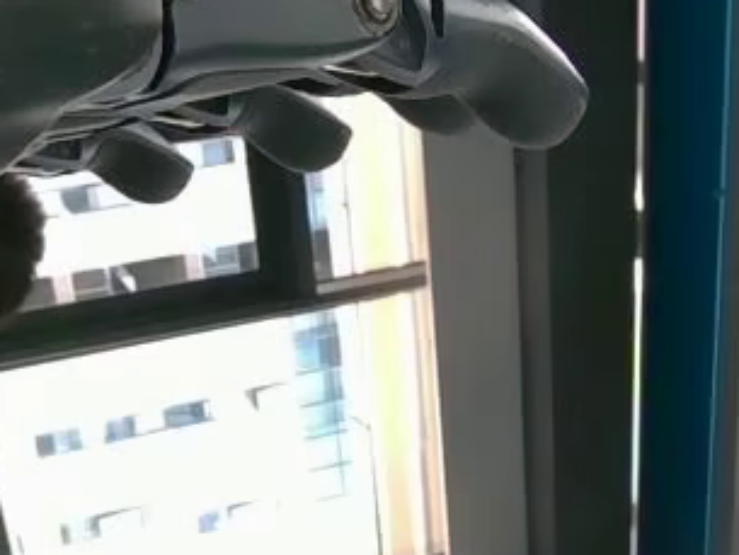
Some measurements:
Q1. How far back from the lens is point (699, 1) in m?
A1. Approximately 1.79 m.

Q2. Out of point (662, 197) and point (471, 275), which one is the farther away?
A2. Point (471, 275).

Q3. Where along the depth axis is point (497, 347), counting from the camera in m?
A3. Approximately 3.08 m.

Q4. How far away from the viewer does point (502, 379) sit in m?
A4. Approximately 3.11 m.

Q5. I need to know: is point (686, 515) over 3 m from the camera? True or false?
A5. False.

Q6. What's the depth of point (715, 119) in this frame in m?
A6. Approximately 1.83 m.

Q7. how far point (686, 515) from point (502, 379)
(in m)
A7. Approximately 1.15 m.

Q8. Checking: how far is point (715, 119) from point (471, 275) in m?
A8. Approximately 1.24 m.

